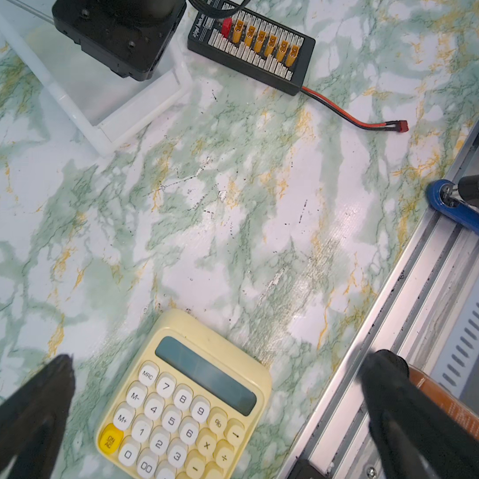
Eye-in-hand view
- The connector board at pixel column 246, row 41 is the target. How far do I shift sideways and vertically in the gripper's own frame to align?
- right: 4 centimetres, up: 9 centimetres
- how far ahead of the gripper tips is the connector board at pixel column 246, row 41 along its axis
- 33 centimetres
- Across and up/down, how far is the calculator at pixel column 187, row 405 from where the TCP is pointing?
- left: 2 centimetres, down: 18 centimetres
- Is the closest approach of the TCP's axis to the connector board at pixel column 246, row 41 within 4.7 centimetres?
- no
